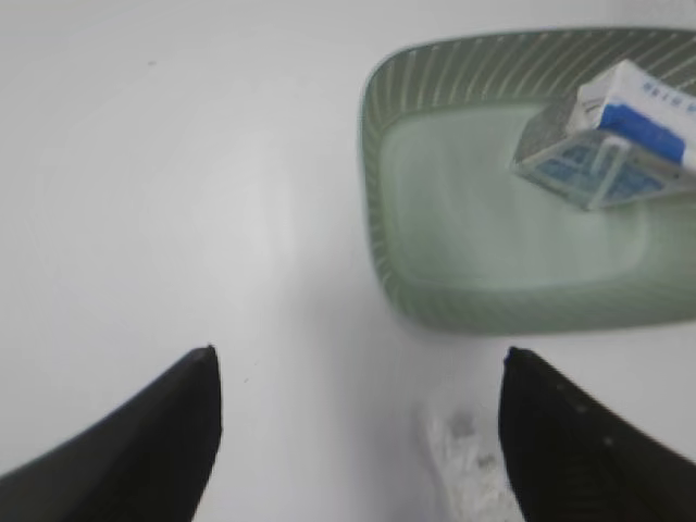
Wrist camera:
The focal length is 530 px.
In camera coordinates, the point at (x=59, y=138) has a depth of 32.0 centimetres.
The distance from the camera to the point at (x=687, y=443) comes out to 36.3 centimetres.
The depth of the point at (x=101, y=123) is 32.1 centimetres.
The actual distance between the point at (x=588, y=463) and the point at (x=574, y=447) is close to 0.5 centimetres.
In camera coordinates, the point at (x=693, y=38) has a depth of 29.0 centimetres.
